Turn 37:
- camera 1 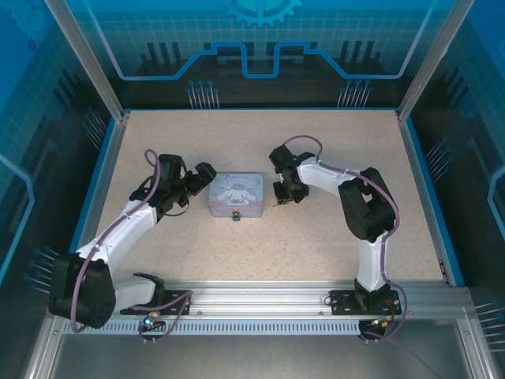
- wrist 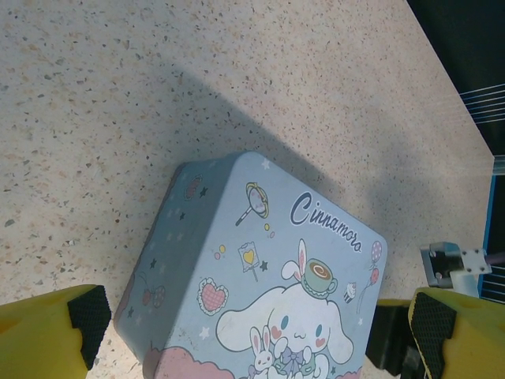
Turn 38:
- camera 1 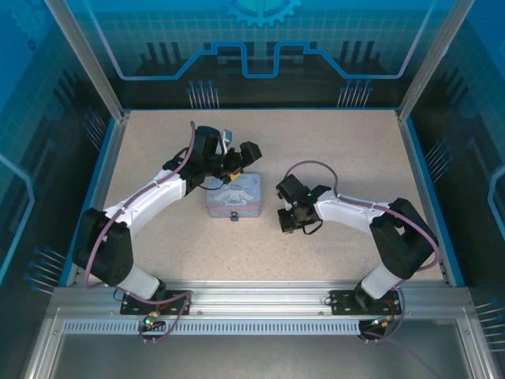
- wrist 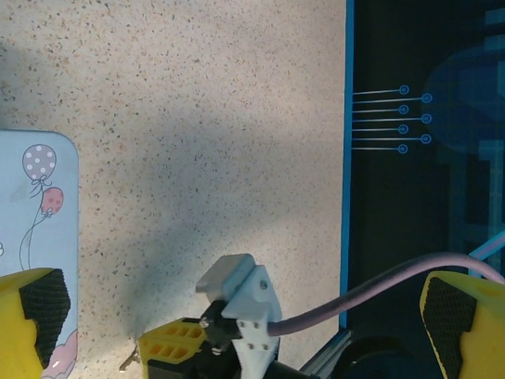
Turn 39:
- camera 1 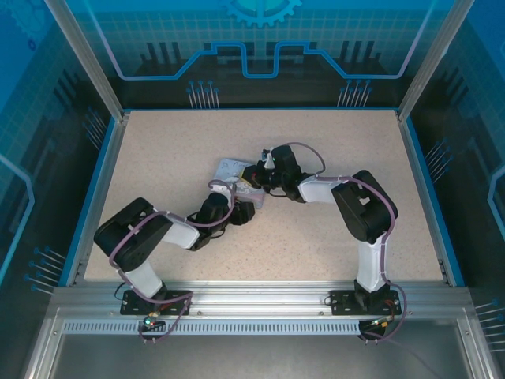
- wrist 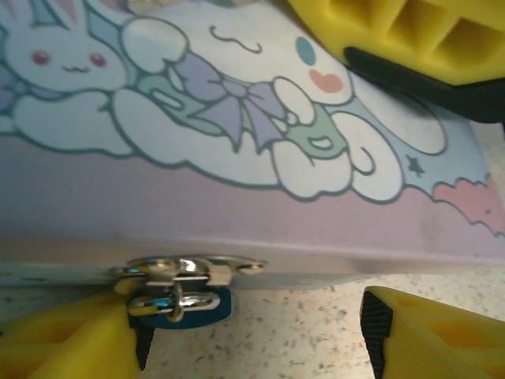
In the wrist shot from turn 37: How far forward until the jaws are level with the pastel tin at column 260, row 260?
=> 6.6 cm
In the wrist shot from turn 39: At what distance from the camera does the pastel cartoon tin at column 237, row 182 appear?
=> 4.6 cm
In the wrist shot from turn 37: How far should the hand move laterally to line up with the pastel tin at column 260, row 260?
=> right by 0.2 cm
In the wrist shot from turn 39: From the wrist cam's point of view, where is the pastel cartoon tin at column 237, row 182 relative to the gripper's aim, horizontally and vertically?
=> left by 0.3 cm / up by 5.3 cm
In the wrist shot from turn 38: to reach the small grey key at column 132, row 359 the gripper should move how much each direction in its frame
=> left by 9.2 cm / down by 21.9 cm / forward by 12.3 cm
